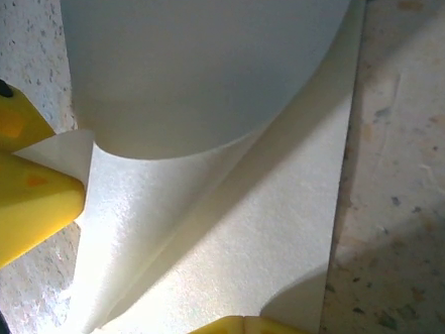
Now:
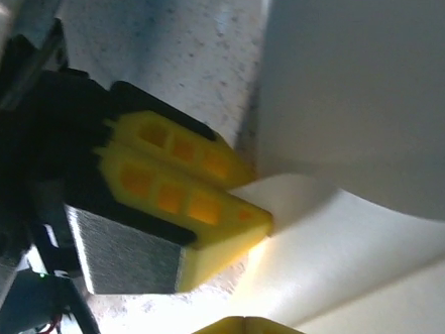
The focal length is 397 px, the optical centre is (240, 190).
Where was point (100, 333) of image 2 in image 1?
[10, 332]
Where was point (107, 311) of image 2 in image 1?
[10, 307]
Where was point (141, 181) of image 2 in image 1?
out of view
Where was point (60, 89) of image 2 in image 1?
out of view
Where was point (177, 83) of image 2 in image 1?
[10, 40]
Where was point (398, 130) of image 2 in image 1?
[182, 57]
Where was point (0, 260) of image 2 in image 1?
out of view
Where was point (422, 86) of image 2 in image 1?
out of view
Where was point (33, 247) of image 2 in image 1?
out of view
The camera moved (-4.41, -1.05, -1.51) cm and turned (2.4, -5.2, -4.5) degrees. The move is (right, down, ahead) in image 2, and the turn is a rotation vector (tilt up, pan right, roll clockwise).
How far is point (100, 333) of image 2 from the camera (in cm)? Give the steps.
Same point in image 1: (10, 332)
Lens distortion: small
Corrected for the turn = (10, 332) rotated by (-2.4, 5.2, 4.5) degrees = (42, 327)
Parallax in x = 42 - 100 = -58 px
Pixels from centre = 42 - 240 = -198 px
Depth = (focal length * move right - pixels from centre * move ahead) / parallax = (397 * (-4.41) - (-198) * (-1.51)) / (-58) = (-1750.77 - 298.98) / (-58) = -2049.75 / (-58) = 35.3 cm
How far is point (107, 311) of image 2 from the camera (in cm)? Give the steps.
Same point in image 1: (10, 307)
Lens distortion: small
Corrected for the turn = (10, 307) rotated by (-2.4, 5.2, 4.5) degrees = (45, 303)
Parallax in x = 45 - 107 = -62 px
Pixels from centre = 45 - 240 = -195 px
Depth = (focal length * move right - pixels from centre * move ahead) / parallax = (397 * (-4.41) - (-195) * (-1.51)) / (-62) = (-1750.77 - 294.45) / (-62) = -2045.22 / (-62) = 33.0 cm
